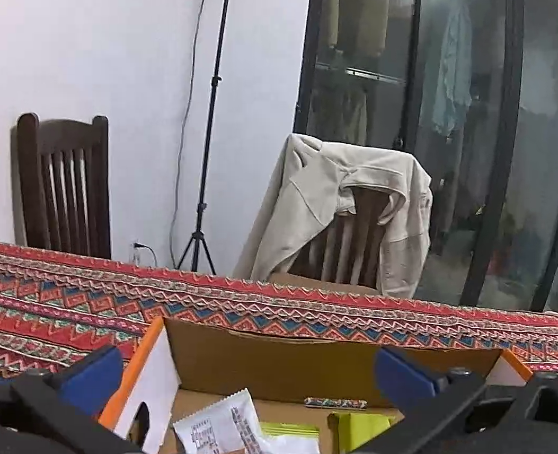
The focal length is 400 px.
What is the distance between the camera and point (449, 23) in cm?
182.9

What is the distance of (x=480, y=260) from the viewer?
2.043 metres

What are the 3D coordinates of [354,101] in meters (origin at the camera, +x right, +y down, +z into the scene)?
(0.402, -0.660, 1.984)

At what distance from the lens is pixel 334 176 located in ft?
3.968

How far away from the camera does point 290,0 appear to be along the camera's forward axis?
1.656 metres

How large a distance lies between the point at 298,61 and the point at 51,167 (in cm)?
133.2

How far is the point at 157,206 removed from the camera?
1.582m

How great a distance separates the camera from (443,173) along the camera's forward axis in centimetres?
208.2

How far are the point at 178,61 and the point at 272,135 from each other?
542 mm

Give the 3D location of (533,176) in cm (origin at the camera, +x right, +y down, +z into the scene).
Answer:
(151.2, -32.0, 198.3)

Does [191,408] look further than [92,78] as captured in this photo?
No

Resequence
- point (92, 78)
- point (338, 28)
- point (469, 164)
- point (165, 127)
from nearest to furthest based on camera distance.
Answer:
point (92, 78)
point (165, 127)
point (338, 28)
point (469, 164)

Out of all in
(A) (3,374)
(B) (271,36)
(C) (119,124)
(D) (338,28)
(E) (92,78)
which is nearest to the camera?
(A) (3,374)

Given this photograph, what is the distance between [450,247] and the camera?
2.176 metres

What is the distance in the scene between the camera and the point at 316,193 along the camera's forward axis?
3.963 feet

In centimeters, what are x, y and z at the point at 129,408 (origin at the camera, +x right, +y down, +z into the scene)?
(-8.8, 10.8, 20.6)

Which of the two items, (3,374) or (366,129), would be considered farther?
(366,129)

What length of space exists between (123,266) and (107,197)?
536mm

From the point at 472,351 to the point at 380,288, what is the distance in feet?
3.116

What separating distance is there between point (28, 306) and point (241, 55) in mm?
1521

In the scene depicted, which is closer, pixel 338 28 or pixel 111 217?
pixel 111 217

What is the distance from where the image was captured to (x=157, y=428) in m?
0.240

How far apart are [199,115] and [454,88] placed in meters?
1.369
